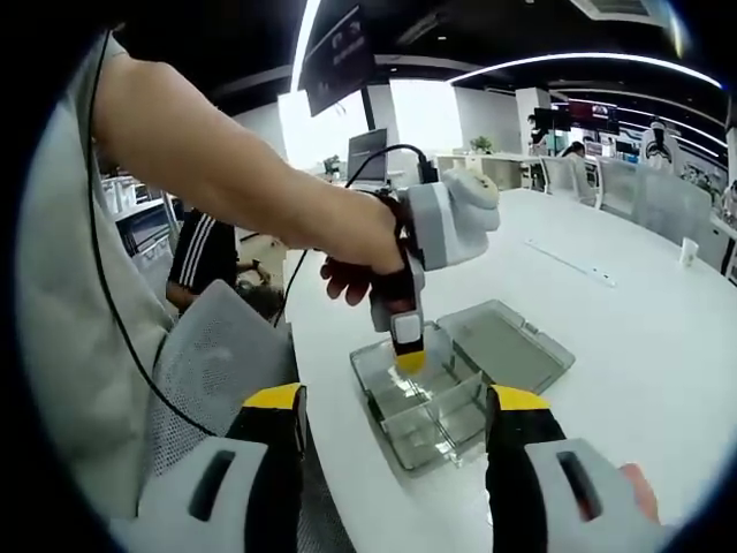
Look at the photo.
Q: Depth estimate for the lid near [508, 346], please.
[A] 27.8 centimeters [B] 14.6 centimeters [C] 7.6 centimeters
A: [A] 27.8 centimeters
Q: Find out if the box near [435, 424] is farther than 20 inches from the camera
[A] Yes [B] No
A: [B] No
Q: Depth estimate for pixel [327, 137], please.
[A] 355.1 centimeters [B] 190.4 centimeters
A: [A] 355.1 centimeters
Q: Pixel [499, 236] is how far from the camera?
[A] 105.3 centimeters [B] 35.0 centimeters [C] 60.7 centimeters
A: [C] 60.7 centimeters
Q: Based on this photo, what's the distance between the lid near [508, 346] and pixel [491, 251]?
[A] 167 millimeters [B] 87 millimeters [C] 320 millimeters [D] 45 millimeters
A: [C] 320 millimeters
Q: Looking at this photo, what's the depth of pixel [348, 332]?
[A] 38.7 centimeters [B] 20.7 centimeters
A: [A] 38.7 centimeters
